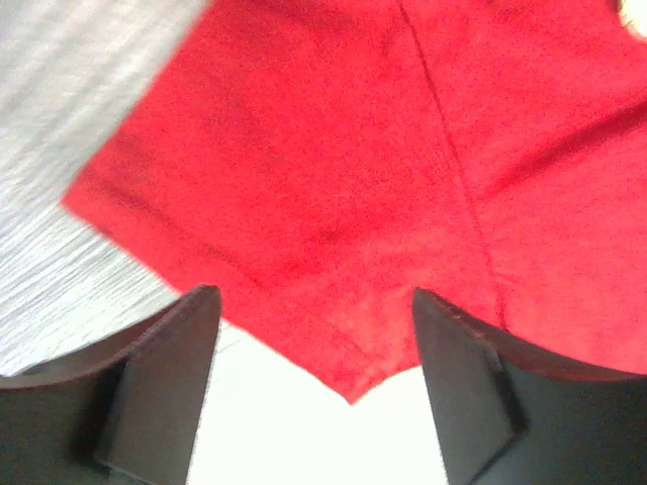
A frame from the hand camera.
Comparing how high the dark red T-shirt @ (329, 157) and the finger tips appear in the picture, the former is higher.
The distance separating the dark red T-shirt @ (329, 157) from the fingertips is 6.6 cm.
